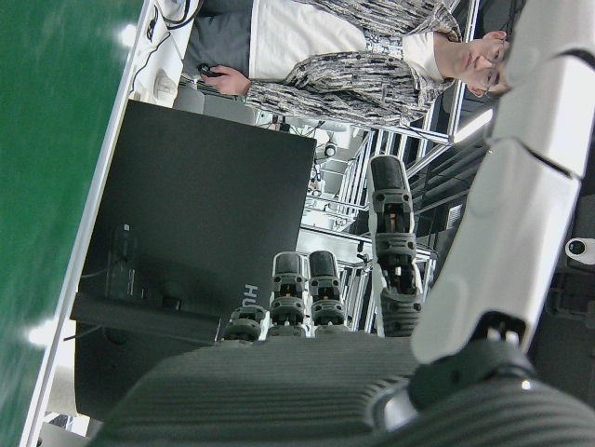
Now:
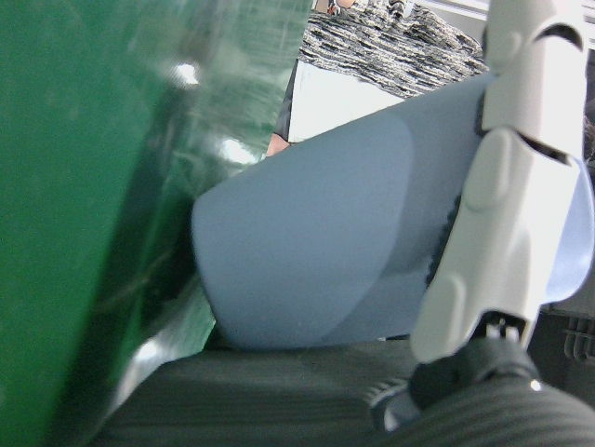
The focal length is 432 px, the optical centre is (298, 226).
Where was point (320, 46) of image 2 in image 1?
out of view
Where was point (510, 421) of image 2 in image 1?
on the gripper
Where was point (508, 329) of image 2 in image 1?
on the gripper
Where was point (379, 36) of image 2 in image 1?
out of view
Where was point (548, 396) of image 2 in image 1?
on the gripper
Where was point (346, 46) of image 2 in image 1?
out of view
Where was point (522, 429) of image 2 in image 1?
on the gripper
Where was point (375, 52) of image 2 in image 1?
out of view
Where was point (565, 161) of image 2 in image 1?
moved
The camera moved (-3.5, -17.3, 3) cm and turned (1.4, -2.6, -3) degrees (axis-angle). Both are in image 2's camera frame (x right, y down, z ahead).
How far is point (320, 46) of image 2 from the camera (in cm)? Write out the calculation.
In image 1: out of view, so can't triangulate
Estimated depth ≈ 124.7 cm
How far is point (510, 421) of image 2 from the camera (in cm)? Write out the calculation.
In image 1: it moves with the camera, so can't triangulate
Estimated depth ≈ 7.4 cm
